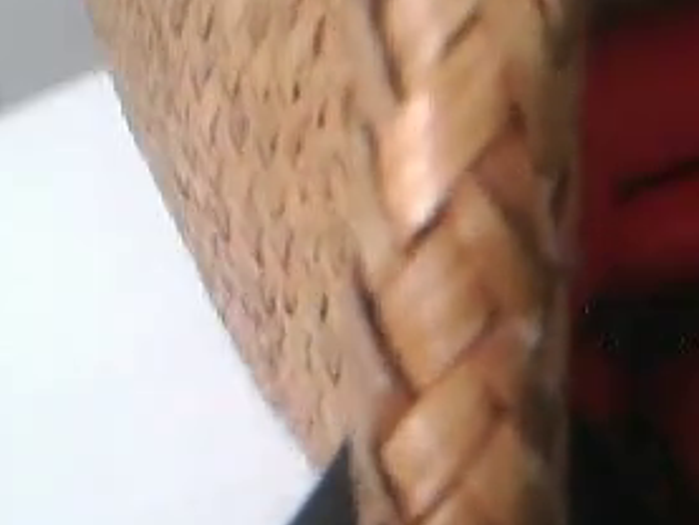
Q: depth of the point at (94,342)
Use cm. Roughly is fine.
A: 58
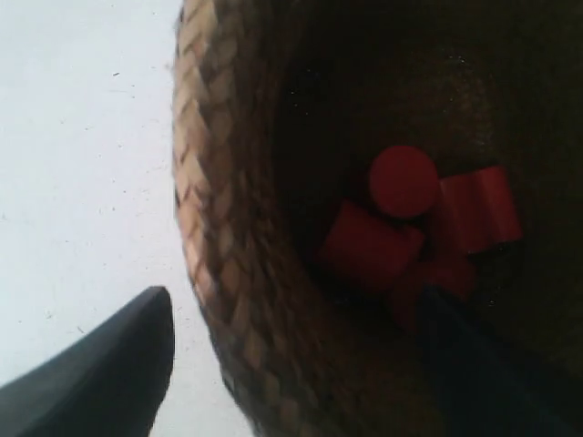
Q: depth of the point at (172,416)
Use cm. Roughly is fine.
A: 31
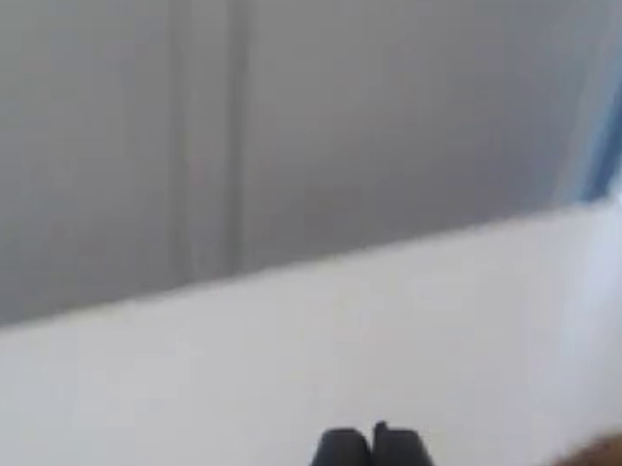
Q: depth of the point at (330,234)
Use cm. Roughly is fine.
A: 87
